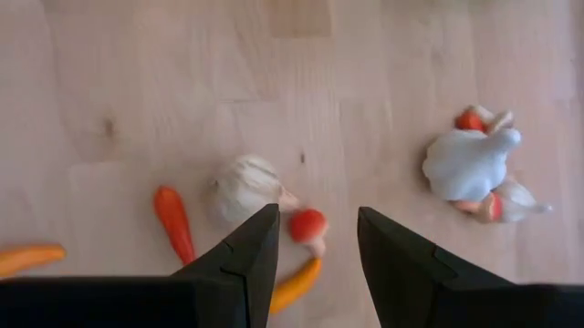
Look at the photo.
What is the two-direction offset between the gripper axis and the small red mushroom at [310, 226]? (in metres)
right 0.001 / down 0.054
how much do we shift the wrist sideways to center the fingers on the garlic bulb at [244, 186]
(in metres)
left 0.039
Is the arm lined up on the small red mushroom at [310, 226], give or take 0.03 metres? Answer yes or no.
no
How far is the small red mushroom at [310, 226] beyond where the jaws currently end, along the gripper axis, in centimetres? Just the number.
8.1
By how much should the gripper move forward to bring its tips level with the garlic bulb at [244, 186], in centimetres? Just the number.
6.0
